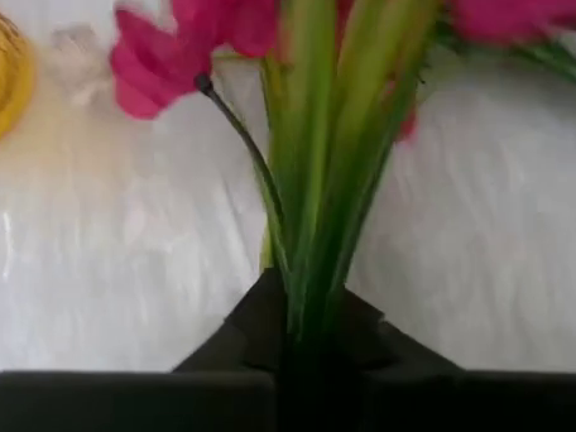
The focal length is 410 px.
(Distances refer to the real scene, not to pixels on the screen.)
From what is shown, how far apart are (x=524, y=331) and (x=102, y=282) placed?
129mm

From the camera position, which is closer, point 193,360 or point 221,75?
point 193,360

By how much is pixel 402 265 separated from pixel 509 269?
29 millimetres

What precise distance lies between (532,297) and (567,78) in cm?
6.2

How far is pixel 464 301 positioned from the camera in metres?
0.12

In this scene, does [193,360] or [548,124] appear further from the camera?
[548,124]

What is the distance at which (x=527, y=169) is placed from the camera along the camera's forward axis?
0.12 m

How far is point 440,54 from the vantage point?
0.13 metres

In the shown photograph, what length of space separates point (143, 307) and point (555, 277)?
0.401 ft

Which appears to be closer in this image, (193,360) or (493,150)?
(193,360)

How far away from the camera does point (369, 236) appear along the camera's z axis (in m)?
0.12

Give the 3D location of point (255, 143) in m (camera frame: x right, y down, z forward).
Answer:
(-0.011, -0.023, 0.132)

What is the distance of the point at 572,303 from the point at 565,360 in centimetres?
1.5

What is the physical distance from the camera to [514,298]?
0.12 m

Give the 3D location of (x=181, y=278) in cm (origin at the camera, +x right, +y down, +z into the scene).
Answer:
(-3.5, 2.0, 13.2)

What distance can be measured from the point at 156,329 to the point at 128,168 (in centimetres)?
5.7

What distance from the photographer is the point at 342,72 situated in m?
0.10

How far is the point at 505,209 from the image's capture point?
12.1cm

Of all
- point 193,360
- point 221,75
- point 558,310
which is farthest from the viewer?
point 221,75

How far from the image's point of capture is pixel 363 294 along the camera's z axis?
12.1cm

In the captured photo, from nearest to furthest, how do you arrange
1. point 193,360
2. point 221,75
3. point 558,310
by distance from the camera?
point 193,360
point 558,310
point 221,75

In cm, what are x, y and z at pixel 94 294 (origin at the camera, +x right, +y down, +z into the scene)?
(-6.7, 2.7, 13.5)

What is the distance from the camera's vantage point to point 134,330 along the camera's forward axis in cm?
13.1
